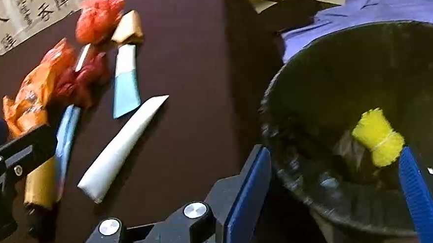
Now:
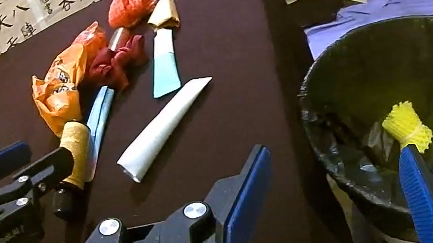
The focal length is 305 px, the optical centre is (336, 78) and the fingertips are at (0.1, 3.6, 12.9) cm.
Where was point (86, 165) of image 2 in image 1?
[53, 187]
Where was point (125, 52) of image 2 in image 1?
[89, 71]
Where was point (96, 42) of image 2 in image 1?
[63, 60]
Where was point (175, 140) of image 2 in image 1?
[133, 160]
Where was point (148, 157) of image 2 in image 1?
[107, 178]
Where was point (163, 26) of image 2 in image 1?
[127, 42]
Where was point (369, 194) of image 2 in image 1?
[327, 211]
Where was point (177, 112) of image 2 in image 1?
[135, 131]
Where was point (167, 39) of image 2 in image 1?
[130, 56]
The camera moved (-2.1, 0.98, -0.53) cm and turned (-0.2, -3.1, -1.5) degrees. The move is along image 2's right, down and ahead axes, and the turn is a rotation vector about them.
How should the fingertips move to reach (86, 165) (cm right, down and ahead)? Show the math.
Same point in image 1: (53, 187)
Lens distortion: too large to triangulate
Depth ~ 14.7 cm
Right of the camera ~ -17.0 cm
Down from the camera ~ 5.9 cm
Offset = (right, down, depth) - fingertips = (-17.0, 5.9, 14.7) - (0.1, 3.6, 12.9) = (-17.1, 2.3, 1.8) cm
Between the fingers? no
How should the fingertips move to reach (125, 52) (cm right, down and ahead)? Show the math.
Same point in image 1: (89, 71)
Lens distortion: too large to triangulate
Depth ~ 21.9 cm
Right of the camera ~ -18.5 cm
Down from the camera ~ -2.2 cm
Offset = (right, down, depth) - fingertips = (-18.5, -2.2, 21.9) - (0.1, 3.6, 12.9) = (-18.6, -5.8, 9.0) cm
Between the fingers? no
